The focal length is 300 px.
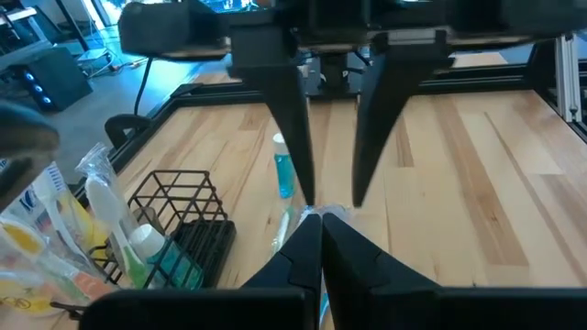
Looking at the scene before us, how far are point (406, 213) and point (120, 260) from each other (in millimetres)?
301

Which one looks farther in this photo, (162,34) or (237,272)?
(237,272)

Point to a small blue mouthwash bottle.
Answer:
(285, 170)

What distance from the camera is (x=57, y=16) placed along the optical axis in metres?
3.405

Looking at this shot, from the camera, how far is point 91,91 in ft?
10.427

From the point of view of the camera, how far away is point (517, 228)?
1.055 feet

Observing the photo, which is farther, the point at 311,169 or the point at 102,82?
the point at 102,82

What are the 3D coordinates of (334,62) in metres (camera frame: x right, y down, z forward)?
(0.076, -0.205, 0.578)

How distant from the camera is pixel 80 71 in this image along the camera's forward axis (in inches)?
120.88

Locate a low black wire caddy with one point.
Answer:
[179,215]

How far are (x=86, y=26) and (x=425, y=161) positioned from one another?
4.773 metres

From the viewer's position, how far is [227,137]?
21.86 inches

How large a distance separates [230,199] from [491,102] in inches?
18.62

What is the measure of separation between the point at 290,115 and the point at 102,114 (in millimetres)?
3090

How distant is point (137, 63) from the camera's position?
3.669 m

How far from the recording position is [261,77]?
4.85 inches

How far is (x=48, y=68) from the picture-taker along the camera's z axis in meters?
2.776

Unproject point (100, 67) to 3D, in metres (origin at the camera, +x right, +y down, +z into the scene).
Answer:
(-2.358, -1.218, 3.562)

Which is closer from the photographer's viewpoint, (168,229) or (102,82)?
(168,229)
